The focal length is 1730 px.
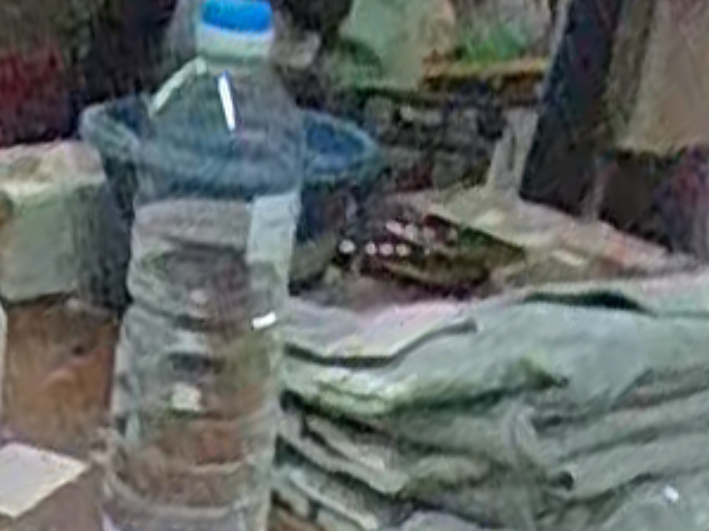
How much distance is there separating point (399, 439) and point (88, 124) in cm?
37.1

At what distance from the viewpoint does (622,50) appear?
2418 mm

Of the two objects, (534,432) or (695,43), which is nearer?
(534,432)

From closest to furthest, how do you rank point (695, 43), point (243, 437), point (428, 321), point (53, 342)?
point (243, 437)
point (428, 321)
point (53, 342)
point (695, 43)

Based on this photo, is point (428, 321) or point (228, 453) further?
point (428, 321)

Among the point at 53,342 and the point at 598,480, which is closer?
the point at 598,480

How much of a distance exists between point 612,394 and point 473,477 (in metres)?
0.076

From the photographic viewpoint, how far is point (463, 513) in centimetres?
82.7

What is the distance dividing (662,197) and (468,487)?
6.348 ft

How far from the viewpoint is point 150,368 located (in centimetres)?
77.3

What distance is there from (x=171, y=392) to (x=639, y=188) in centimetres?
194.8

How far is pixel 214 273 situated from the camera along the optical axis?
75.0 cm

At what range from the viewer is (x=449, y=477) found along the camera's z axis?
0.828 m

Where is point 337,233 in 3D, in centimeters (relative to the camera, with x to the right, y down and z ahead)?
(-1.1, -2.0, 111.2)

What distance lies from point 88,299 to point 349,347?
314 mm

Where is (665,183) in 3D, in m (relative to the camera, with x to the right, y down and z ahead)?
(0.468, -0.123, 2.680)

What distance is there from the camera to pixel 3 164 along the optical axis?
111.5 centimetres

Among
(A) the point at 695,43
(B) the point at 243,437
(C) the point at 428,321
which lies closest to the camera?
(B) the point at 243,437

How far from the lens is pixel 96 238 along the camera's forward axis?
1.125m

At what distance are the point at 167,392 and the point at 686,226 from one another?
2112 mm

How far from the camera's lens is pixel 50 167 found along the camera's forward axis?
1.097m

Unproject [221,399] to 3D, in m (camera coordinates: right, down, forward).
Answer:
(-0.059, 0.060, 0.771)

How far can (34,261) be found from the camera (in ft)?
3.599
